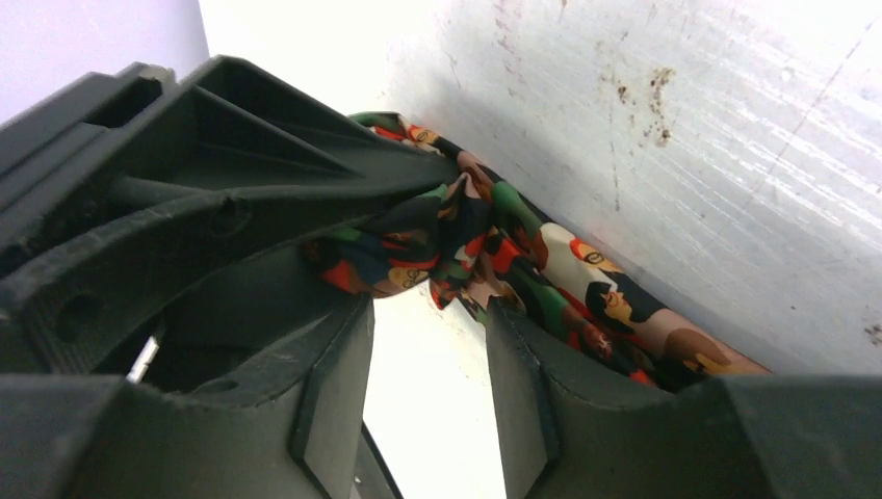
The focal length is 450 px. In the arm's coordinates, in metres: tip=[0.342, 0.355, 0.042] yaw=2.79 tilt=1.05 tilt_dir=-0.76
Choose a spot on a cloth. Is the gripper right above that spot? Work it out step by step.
Cloth: pixel (467, 236)
Where the gripper would land: (467, 289)
Offset right in the picture ≈ 0.004 m
Offset up in the picture ≈ 0.024 m
Picture right, in the arm's axes = (cos(yaw), sin(yaw)) = (cos(2.79), sin(2.79)) = (-0.939, 0.344)
Picture up, in the arm's axes = (-sin(yaw), cos(yaw)) = (-0.344, -0.939)
Move = offset right × picture right + offset up × picture up = 0.004 × (-0.939, 0.344) + 0.024 × (-0.344, -0.939) = (-0.012, -0.021) m
Goal = tip + move = (0.342, 0.355) + (-0.012, -0.021) = (0.330, 0.334) m
Length of the move = √((-0.012)² + (-0.021)²) = 0.024 m
Lined up (within 0.02 m)? 0.024 ≥ 0.02, so no
